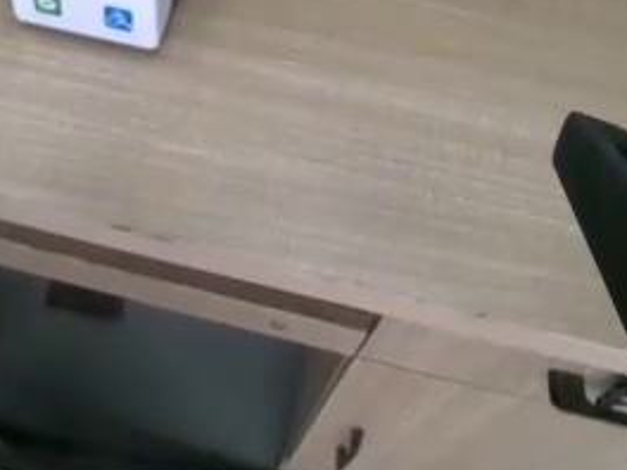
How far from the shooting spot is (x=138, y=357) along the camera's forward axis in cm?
107.7

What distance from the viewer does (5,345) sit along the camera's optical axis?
1052 mm

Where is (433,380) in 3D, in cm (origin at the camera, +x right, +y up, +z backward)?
(8.1, -10.1, -57.3)

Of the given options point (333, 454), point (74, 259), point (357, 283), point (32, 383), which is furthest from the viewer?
point (32, 383)

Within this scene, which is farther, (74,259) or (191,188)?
(74,259)

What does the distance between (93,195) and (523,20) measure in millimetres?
298

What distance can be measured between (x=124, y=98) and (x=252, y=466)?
71.2cm

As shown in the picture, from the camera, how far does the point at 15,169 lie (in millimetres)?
409

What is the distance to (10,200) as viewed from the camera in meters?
0.403

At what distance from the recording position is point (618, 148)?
118 mm

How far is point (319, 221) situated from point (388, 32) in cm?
14.5

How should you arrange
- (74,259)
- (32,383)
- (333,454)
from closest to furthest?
(74,259) → (333,454) → (32,383)

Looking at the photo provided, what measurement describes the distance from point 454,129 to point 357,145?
0.060 m

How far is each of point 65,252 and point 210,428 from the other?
0.610 metres

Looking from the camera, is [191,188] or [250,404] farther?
[250,404]

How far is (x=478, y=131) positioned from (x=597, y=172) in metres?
0.357

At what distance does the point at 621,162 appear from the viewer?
0.117m

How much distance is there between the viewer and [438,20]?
0.505 metres

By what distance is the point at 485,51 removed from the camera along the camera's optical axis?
499 millimetres

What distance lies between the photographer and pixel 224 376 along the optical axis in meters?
1.085

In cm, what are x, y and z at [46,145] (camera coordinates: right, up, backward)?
(-15.0, 5.0, -41.8)

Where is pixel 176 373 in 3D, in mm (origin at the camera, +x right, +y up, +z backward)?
(-191, -192, -1076)
